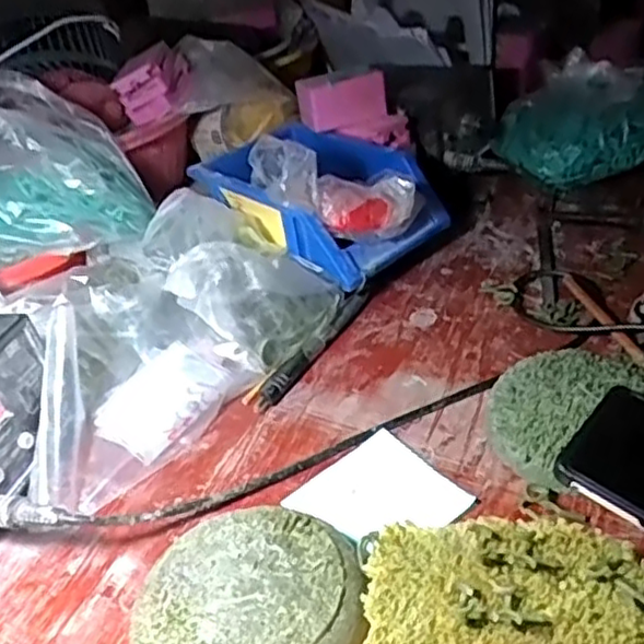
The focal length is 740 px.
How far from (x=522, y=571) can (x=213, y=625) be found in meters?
0.133

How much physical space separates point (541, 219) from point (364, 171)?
162 mm

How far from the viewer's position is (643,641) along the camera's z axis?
0.926 ft

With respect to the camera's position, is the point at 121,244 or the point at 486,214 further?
the point at 486,214

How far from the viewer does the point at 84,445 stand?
0.445 meters

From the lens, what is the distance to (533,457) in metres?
0.395

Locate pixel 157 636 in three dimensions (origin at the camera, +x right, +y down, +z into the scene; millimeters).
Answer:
(-70, 135, 314)

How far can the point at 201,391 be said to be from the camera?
46.8 cm

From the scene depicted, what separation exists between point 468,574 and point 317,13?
729 millimetres

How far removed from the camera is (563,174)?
2.236 ft

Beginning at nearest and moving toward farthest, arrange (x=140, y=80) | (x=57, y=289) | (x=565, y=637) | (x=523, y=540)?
(x=565, y=637) < (x=523, y=540) < (x=57, y=289) < (x=140, y=80)

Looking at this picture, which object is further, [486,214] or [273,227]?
[486,214]

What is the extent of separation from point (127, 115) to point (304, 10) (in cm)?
29.9

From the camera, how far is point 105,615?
36.5 cm

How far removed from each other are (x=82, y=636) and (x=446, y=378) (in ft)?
0.856

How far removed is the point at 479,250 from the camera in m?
0.618

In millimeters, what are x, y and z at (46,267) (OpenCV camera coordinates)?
(-191, -37, 525)

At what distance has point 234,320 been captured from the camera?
0.494 meters

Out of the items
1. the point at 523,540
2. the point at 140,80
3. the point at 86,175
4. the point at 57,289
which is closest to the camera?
the point at 523,540

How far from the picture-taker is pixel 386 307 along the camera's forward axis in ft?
1.837

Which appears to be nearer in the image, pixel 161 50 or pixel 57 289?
pixel 57 289

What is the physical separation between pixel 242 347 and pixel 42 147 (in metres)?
0.201

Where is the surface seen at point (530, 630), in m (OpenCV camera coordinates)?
(0.082, 0.122, 0.282)
